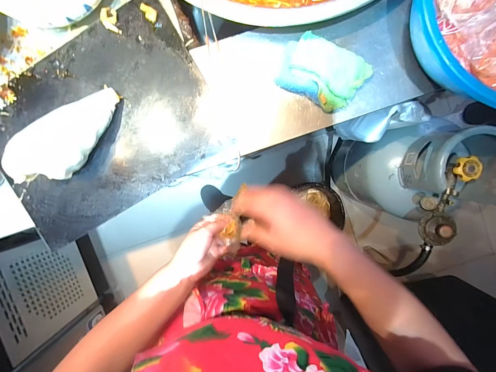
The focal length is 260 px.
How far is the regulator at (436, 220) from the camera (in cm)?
63.7
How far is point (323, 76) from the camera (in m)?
0.416
